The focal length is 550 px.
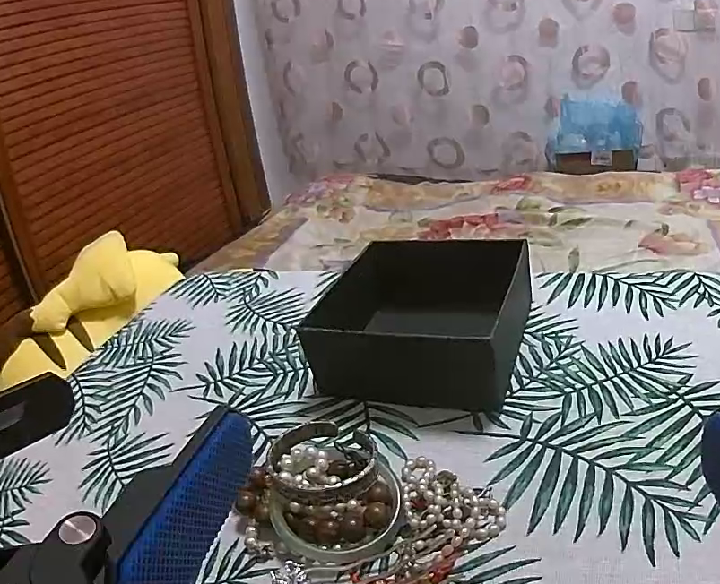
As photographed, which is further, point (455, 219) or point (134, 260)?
point (455, 219)

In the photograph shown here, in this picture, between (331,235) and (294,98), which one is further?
(294,98)

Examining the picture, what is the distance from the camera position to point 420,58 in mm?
2092

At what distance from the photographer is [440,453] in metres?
0.306

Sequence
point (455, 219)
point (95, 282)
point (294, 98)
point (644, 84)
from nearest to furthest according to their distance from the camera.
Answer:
point (95, 282) → point (455, 219) → point (644, 84) → point (294, 98)

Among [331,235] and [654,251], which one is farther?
[331,235]

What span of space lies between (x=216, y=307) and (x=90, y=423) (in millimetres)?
177

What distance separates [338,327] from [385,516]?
169 mm

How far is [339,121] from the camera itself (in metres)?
2.356

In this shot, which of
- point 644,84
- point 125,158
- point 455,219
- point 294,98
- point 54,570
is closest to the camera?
point 54,570

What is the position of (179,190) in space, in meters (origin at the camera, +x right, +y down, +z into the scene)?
(-0.475, -0.252, 1.367)

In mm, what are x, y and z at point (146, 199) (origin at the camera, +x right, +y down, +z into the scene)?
(-523, -211, 1255)

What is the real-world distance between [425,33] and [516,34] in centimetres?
36.5

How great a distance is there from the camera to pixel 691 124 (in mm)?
1775

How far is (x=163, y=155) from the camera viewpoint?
1304 mm

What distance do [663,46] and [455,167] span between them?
99.5cm

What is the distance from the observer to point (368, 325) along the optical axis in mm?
438

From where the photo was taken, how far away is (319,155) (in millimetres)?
2472

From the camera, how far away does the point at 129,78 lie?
1165 mm

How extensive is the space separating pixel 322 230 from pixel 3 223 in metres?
0.794

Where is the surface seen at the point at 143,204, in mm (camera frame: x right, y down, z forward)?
(-528, -197, 1246)

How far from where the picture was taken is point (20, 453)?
38.4cm

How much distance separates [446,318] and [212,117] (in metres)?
1.246
